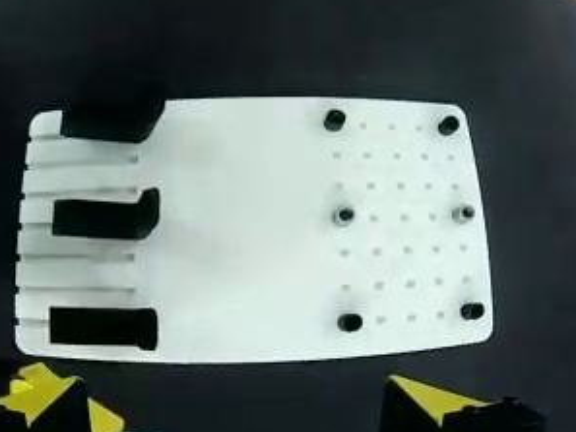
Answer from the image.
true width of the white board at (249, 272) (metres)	0.156
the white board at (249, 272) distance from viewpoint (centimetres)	22.7
